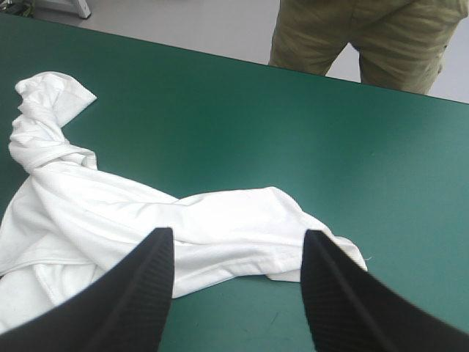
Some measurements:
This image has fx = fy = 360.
Query: How far away from the fingertips is the cloth located at (x=75, y=216)?
Result: 40.8 centimetres
